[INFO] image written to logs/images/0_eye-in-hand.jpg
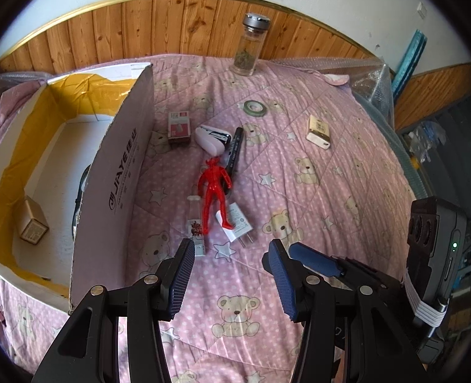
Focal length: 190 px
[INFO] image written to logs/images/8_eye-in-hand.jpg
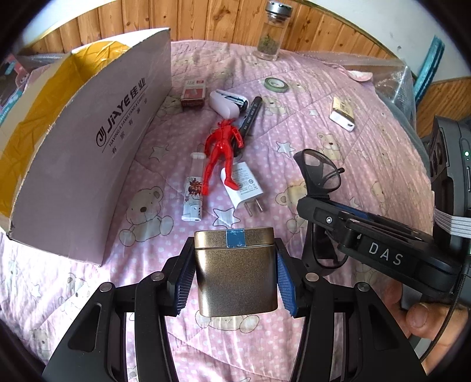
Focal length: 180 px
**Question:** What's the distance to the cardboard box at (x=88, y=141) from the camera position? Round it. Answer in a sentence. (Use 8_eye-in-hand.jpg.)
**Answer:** I'd estimate 0.11 metres.

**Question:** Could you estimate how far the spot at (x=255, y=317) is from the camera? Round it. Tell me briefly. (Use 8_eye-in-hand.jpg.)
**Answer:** 0.14 metres or so.

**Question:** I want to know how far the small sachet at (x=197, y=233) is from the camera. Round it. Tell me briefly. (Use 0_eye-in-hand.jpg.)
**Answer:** Approximately 0.23 metres.

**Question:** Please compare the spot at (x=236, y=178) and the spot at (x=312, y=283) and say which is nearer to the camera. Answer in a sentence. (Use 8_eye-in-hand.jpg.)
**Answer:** The spot at (x=312, y=283) sits closer.

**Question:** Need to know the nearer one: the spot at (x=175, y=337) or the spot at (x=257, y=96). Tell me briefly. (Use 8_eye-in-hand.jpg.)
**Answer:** Should be the spot at (x=175, y=337).

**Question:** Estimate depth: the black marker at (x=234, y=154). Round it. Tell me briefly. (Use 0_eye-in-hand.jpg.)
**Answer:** 0.30 metres, roughly.

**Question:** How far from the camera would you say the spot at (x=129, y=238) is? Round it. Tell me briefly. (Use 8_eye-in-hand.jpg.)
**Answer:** Maybe 0.16 metres.

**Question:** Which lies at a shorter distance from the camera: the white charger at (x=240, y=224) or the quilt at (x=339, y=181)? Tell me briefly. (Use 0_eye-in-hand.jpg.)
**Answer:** Going with the white charger.

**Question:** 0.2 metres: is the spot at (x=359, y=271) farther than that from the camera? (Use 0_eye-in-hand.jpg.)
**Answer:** no

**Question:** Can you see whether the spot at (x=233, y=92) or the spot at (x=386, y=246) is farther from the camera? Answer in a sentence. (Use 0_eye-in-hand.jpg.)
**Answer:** The spot at (x=233, y=92) lies farther out.

